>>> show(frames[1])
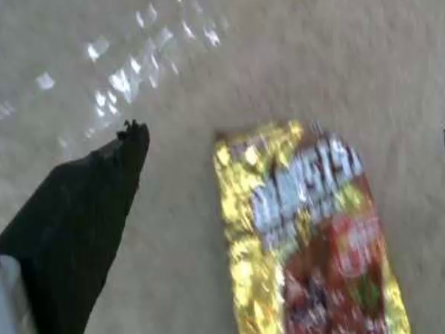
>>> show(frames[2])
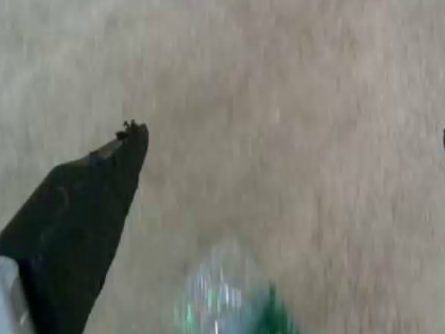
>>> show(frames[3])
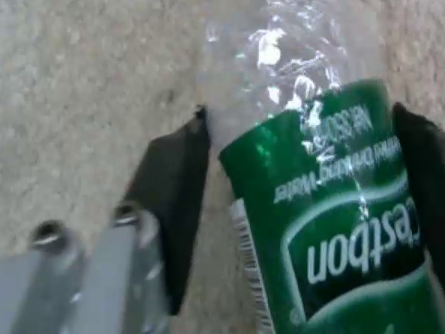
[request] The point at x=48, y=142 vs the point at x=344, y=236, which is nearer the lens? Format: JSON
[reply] {"result": "point at x=344, y=236"}
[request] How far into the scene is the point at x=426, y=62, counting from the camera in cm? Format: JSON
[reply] {"result_cm": 14.8}
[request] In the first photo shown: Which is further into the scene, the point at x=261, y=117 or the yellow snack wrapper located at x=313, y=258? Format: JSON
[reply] {"result": "point at x=261, y=117"}
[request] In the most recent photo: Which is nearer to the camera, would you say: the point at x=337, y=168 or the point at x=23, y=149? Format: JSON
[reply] {"result": "point at x=337, y=168"}
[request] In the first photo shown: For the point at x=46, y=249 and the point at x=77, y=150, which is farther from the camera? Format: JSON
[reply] {"result": "point at x=77, y=150"}
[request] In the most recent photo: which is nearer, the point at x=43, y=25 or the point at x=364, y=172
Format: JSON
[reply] {"result": "point at x=364, y=172"}
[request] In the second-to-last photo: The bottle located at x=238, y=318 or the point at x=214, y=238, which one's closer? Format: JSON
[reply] {"result": "bottle located at x=238, y=318"}
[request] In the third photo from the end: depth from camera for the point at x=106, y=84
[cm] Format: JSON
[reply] {"result_cm": 20.4}
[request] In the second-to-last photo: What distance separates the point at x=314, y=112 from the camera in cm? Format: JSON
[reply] {"result_cm": 28.1}
